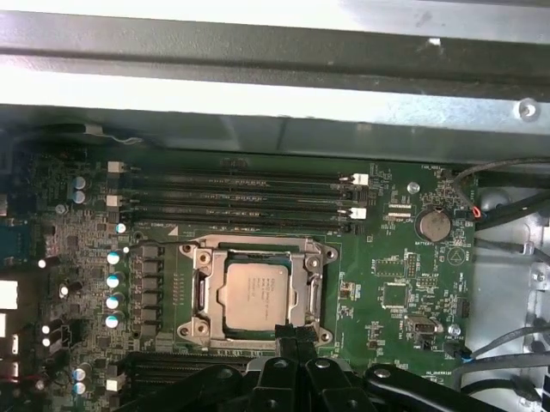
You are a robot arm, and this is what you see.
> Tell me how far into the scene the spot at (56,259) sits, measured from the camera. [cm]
22.3cm.
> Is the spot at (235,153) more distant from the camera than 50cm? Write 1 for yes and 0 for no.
0
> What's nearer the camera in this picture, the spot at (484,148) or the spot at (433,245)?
The spot at (484,148).
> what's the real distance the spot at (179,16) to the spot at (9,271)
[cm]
21.4cm.
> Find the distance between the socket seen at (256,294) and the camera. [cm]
22.0cm.
